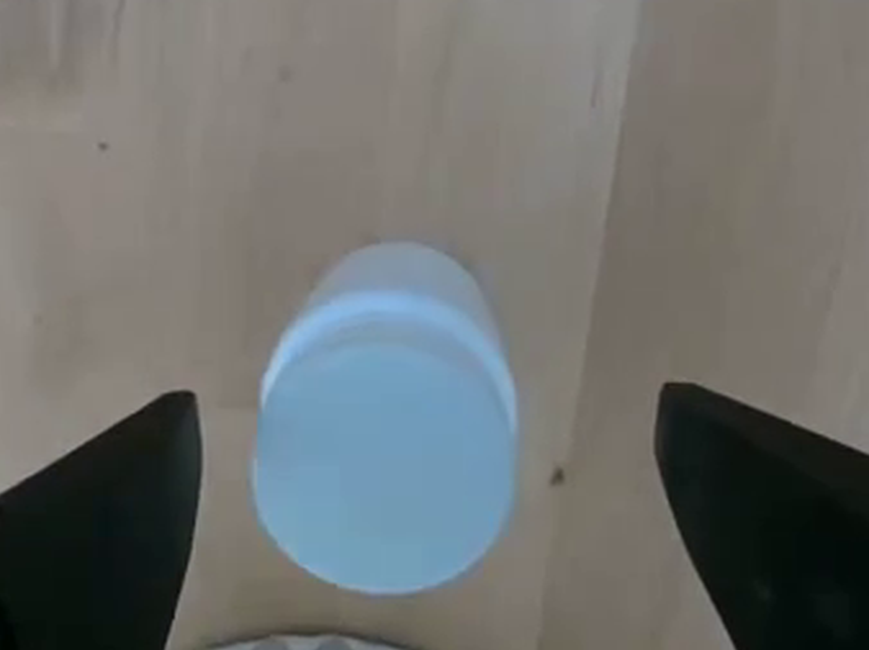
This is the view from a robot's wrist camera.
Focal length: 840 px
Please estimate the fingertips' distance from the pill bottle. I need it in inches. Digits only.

0.2

